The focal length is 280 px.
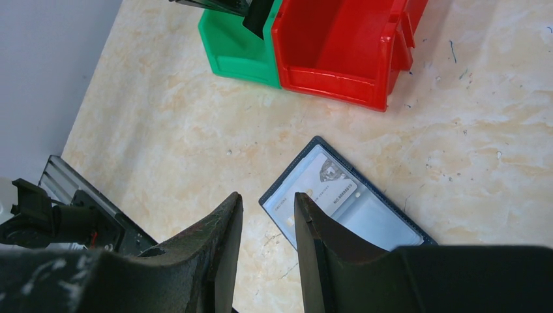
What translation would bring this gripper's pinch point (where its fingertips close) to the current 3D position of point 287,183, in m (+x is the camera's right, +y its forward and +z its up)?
(0.016, 0.160, -0.007)

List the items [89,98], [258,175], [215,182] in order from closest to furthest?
[258,175]
[215,182]
[89,98]

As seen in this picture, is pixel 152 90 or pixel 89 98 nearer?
pixel 152 90

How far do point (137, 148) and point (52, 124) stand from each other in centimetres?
35.6

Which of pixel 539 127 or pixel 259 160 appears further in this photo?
pixel 259 160

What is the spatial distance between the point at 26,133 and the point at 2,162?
80mm

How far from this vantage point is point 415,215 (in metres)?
0.246

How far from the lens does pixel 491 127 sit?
23.0cm

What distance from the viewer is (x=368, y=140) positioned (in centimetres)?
28.2

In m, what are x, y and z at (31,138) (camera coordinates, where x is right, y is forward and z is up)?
(-0.577, 0.656, 0.047)

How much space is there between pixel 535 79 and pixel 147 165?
49.7cm

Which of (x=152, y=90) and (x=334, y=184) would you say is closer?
(x=334, y=184)

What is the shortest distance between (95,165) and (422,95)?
59.1 cm

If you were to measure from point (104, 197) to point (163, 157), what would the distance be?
0.575 ft

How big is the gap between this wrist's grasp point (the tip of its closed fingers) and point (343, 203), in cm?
14.3

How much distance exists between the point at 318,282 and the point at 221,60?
1.103 ft

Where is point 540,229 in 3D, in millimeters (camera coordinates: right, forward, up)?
(191, 202, -52)

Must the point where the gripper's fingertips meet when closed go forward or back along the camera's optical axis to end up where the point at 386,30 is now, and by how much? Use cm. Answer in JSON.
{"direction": "forward", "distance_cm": 6.3}

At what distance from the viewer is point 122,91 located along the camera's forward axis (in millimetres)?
572

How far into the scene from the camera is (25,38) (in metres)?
0.599

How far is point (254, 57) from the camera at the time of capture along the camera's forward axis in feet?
1.280

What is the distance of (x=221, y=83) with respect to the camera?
0.417m

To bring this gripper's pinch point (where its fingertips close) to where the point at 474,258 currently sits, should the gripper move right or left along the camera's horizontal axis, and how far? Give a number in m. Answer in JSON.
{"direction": "right", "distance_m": 0.028}

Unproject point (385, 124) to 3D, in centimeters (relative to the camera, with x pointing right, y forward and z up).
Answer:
(10.7, 27.7, 3.4)

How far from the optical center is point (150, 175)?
0.460 metres

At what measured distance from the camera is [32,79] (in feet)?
2.055

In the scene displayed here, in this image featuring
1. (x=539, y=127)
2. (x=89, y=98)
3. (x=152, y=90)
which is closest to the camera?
(x=539, y=127)
